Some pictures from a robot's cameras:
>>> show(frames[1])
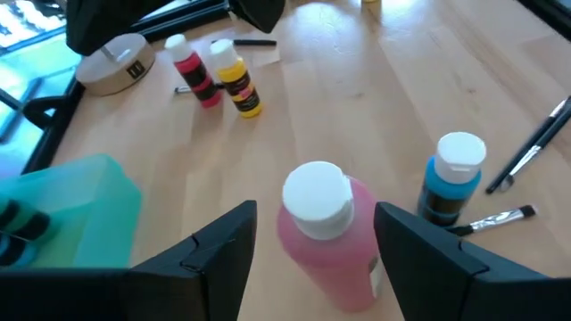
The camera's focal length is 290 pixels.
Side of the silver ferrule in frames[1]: right.
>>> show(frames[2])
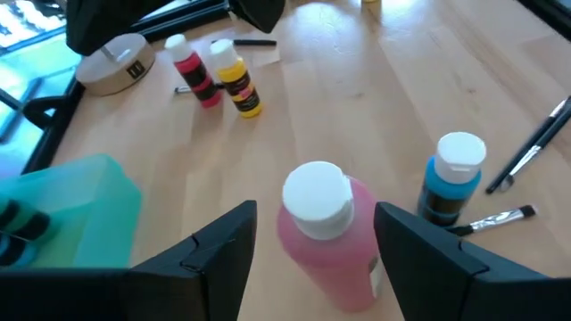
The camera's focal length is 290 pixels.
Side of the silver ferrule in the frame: right.
